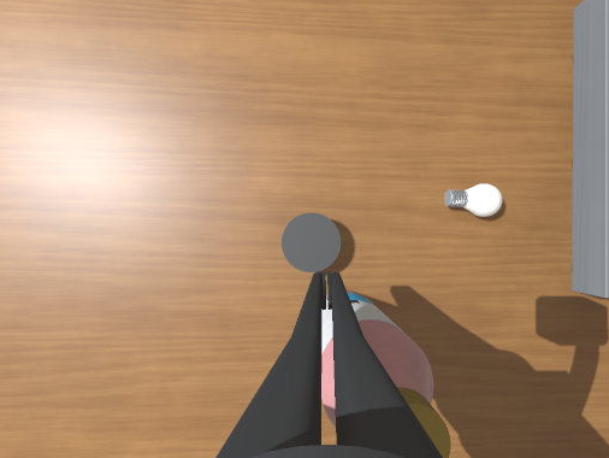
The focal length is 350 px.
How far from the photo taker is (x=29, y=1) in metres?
0.278

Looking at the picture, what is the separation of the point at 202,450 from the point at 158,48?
12.74 inches

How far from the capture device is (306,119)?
28.8 centimetres

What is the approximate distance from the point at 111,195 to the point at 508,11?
0.378 metres

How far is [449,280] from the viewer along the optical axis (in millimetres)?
293

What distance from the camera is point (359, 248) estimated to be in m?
0.290

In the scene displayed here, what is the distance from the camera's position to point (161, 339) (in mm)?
284

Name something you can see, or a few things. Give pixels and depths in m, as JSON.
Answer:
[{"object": "bulb", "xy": [476, 199], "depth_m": 0.271}, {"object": "cap", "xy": [311, 242], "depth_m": 0.266}]

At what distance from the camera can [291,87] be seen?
0.287 metres

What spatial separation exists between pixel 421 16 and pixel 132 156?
0.899 feet

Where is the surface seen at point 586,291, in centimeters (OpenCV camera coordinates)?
(23.3, 5.0, 28.2)

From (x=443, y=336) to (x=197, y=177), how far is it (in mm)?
243

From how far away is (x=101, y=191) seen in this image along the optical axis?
0.281m

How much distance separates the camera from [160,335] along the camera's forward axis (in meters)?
0.284

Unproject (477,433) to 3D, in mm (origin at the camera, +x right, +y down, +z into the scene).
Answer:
(144, 168, 295)
